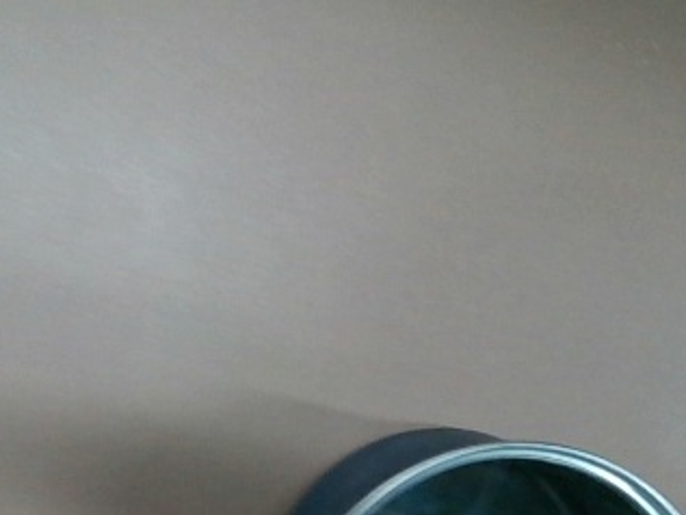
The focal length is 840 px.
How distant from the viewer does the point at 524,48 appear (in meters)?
0.410

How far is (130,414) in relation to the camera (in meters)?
0.362

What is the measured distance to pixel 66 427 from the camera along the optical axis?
35.5 centimetres

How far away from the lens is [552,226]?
1.346 feet

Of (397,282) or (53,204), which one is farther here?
(397,282)

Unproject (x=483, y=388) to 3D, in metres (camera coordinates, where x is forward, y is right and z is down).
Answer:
(0.400, 0.065, 0.062)

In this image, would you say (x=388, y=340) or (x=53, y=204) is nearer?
(x=53, y=204)

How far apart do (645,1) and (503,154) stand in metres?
0.098

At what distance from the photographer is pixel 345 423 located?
1.259 ft

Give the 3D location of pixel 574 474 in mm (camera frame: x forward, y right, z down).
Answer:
(330, 88, 84)

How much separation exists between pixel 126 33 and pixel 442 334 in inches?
7.68

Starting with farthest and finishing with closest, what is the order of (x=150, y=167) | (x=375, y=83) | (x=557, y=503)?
1. (x=375, y=83)
2. (x=150, y=167)
3. (x=557, y=503)

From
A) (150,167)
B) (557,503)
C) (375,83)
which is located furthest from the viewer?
(375,83)

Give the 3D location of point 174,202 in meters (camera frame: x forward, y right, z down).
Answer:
(0.370, -0.075, -0.024)

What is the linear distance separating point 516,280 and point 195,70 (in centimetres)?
17.4

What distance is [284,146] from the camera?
15.07 inches

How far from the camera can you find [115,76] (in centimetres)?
36.7

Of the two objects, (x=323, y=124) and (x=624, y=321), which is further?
(x=624, y=321)

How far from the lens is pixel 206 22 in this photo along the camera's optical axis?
1.236ft

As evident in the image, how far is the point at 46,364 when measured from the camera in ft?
1.162

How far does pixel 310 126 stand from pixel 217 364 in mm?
114

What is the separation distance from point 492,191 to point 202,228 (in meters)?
0.134

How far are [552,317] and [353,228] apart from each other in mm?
104
